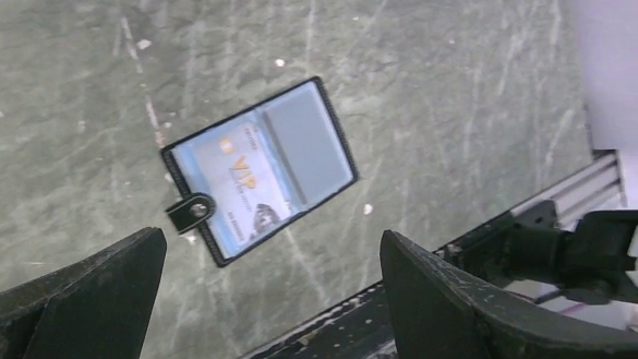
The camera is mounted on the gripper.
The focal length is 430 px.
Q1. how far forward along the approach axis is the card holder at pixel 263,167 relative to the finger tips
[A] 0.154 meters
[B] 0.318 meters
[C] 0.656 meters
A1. A

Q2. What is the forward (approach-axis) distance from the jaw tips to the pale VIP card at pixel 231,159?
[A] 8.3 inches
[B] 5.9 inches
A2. B

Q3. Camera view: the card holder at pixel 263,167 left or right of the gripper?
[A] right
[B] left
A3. B

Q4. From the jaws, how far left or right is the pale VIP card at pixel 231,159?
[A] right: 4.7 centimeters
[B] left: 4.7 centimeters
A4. B

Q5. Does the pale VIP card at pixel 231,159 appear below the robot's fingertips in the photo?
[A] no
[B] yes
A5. A

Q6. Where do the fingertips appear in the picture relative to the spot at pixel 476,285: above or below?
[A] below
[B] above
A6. B

